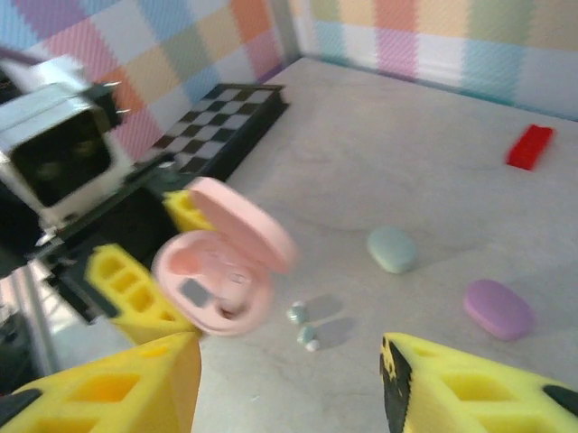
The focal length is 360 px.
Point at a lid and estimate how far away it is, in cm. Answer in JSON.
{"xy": [251, 230], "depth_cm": 14.3}
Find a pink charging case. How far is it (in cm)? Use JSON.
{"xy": [213, 274], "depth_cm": 16.5}
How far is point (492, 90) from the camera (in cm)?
56.1
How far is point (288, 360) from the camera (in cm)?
37.3
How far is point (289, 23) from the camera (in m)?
0.822
